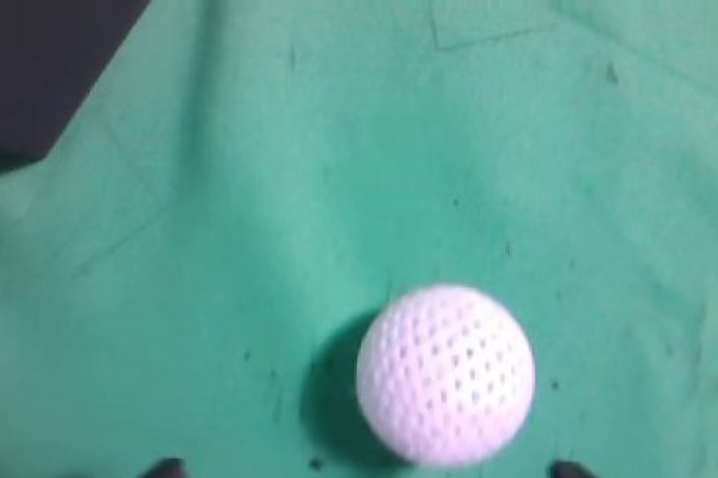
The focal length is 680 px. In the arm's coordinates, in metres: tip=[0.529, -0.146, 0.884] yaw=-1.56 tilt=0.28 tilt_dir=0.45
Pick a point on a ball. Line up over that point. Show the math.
Ball: pixel (445, 372)
Where the gripper would land: (375, 402)
Error right in the image ~ 0.015 m
Error up in the image ~ 0.009 m
Image right, in the arm's axes = (cos(yaw), sin(yaw)) = (cos(-1.56), sin(-1.56)) = (0.011, -1.000)
Image up, in the arm's axes = (-sin(yaw), cos(yaw)) = (1.000, 0.011)
Move = error right * image right + error up * image up = 0.015 * (0.011, -1.000) + 0.009 * (1.000, 0.011) = (0.009, -0.015) m
New position = tip + move = (0.529, -0.146) + (0.009, -0.015) = (0.538, -0.161) m
Distance to move = sqrt(0.009**2 + (-0.015)**2) = 0.017 m
Already lined up (within 0.02 m)? 0.017 < 0.02, so yes
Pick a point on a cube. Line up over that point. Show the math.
Cube: pixel (16, 63)
Where the gripper would land: (375, 402)
Error right in the image ~ -0.074 m
Error up in the image ~ 0.072 m
Image right, in the arm's axes = (cos(yaw), sin(yaw)) = (cos(-1.56), sin(-1.56)) = (0.011, -1.000)
Image up, in the arm's axes = (-sin(yaw), cos(yaw)) = (1.000, 0.011)
Move = error right * image right + error up * image up = -0.074 * (0.011, -1.000) + 0.072 * (1.000, 0.011) = (0.071, 0.075) m
New position = tip + move = (0.529, -0.146) + (0.071, 0.075) = (0.600, -0.071) m
Distance to move = sqrt(0.071**2 + 0.075**2) = 0.103 m
Already lined up (within 0.02 m)? 0.103 >= 0.02, so no
